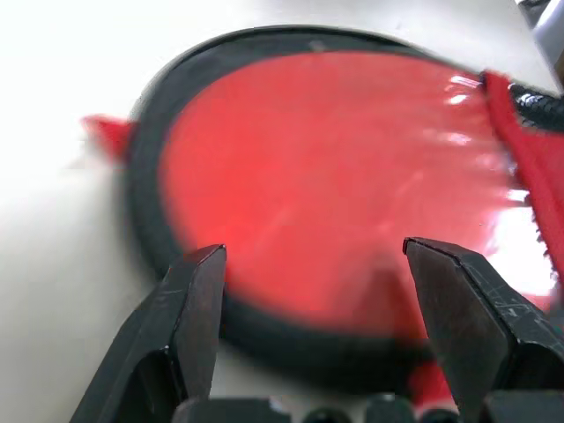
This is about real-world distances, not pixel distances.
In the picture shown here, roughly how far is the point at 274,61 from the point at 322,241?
108 mm

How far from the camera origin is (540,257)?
0.409 ft

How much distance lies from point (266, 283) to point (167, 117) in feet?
0.267

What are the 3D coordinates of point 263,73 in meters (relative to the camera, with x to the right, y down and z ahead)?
(-0.009, -0.069, 0.168)

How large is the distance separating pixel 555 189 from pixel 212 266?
152 mm

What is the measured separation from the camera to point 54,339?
10.7 centimetres

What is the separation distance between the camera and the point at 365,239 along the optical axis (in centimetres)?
11.7

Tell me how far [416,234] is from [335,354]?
0.052 metres

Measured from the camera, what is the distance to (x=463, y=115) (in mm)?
164

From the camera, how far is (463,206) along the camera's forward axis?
0.131 metres

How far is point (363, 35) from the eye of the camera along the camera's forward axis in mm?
203

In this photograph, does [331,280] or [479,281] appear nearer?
[479,281]

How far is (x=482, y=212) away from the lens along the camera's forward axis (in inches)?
5.21

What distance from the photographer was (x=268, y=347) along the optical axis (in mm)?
99

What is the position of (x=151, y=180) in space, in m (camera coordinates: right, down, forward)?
(-0.047, -0.012, 0.123)

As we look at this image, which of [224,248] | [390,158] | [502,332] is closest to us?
[502,332]

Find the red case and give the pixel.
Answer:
[352,185]

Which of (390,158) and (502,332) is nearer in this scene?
(502,332)
